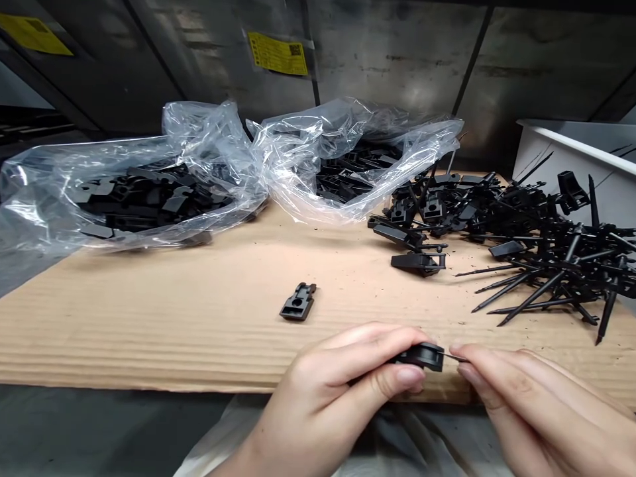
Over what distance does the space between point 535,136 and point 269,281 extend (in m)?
0.49

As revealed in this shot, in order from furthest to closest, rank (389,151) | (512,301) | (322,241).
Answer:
(389,151), (322,241), (512,301)

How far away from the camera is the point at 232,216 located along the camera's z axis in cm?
24.6

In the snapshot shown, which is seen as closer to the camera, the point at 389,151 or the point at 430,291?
the point at 430,291

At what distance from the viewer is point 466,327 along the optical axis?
0.15 meters

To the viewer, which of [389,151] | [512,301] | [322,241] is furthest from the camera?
[389,151]

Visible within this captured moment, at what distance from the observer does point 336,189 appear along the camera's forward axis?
32.9 cm

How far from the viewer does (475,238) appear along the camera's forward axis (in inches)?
8.62

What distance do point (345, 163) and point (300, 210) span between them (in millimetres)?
188

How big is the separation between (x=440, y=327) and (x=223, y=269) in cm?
21.8

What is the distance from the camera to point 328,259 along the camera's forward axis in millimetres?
234

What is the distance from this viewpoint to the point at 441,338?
0.489 ft

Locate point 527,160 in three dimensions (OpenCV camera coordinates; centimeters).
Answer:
(35.5, -18.1, 28.2)

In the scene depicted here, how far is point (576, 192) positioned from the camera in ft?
0.54

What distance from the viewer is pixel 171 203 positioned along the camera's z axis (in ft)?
0.86

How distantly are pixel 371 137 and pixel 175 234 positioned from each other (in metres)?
0.37

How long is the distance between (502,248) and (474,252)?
0.097 feet

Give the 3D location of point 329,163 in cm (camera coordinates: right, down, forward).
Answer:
(2.2, -17.3, 37.5)

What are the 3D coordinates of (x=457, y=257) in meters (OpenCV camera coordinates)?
(0.155, 0.029, 0.206)

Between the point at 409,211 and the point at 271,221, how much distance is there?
17.8cm

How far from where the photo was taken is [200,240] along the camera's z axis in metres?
0.27

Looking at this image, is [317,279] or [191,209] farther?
[191,209]
